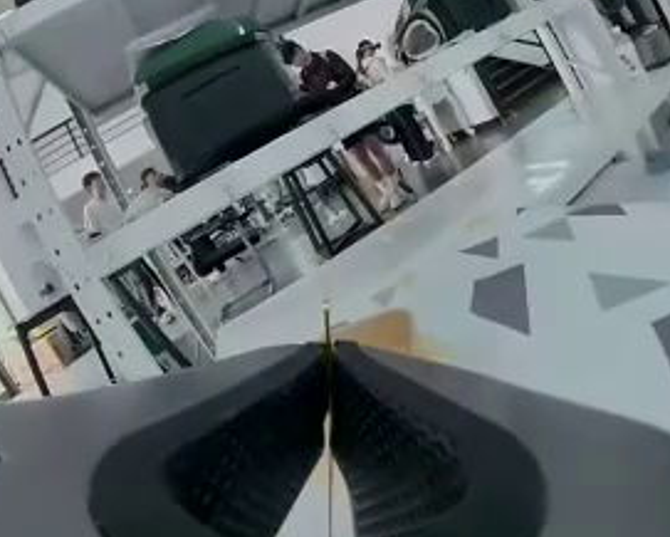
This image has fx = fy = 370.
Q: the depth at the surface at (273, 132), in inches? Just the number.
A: 25.6
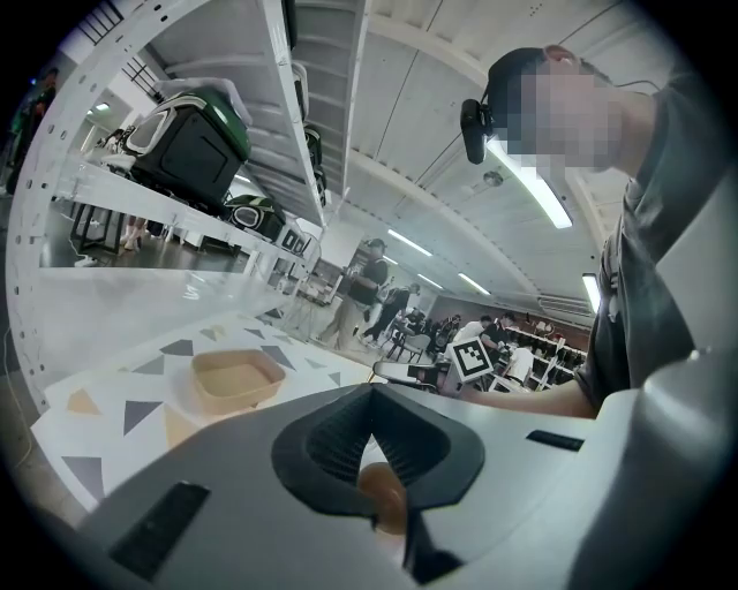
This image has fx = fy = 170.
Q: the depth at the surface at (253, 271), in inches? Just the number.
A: 70.6
